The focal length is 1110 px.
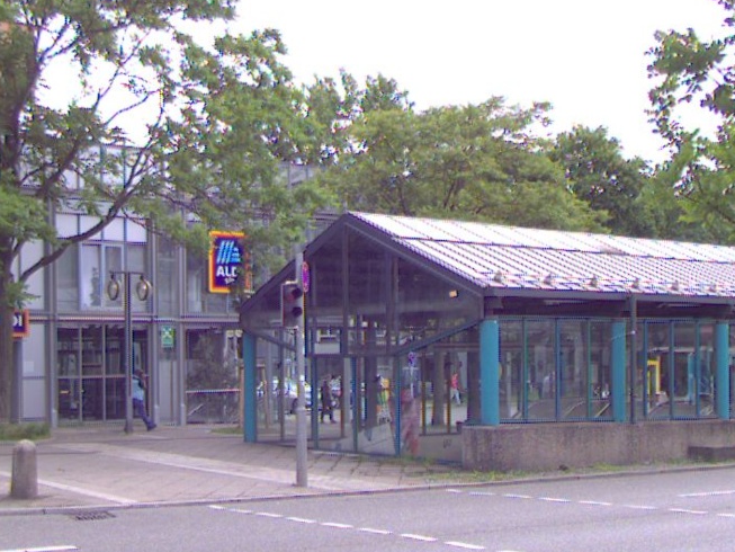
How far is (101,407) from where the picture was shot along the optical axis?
31.7 m

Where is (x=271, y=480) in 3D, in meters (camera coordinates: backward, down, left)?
(-15.78, 2.84, 1.39)

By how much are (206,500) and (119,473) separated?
9.30ft

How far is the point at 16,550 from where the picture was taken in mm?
9292

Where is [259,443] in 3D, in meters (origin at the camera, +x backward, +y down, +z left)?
(-21.77, 3.19, 2.16)

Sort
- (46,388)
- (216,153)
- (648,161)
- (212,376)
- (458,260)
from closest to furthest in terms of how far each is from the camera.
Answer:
(648,161), (458,260), (216,153), (46,388), (212,376)

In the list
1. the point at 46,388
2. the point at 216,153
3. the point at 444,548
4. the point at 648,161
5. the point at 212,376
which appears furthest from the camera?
the point at 212,376

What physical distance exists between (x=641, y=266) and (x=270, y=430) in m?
8.59

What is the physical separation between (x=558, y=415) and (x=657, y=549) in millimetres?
10478

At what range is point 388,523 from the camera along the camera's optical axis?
11342 mm

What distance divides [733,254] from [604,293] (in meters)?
16.7

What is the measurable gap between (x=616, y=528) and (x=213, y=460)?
913cm

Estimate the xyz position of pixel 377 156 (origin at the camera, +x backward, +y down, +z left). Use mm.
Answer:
(-34091, -3453, -241)

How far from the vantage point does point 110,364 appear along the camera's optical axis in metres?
31.8

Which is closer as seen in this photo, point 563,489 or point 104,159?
point 563,489

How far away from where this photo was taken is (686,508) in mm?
12644

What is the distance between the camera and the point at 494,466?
1799 centimetres

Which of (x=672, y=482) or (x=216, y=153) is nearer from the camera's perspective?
(x=672, y=482)

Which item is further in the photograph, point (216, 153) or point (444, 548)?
point (216, 153)

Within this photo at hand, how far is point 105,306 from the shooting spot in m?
32.0

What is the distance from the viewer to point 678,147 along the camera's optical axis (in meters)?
4.92

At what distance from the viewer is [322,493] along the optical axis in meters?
14.4

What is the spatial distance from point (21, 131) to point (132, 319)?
26.5ft
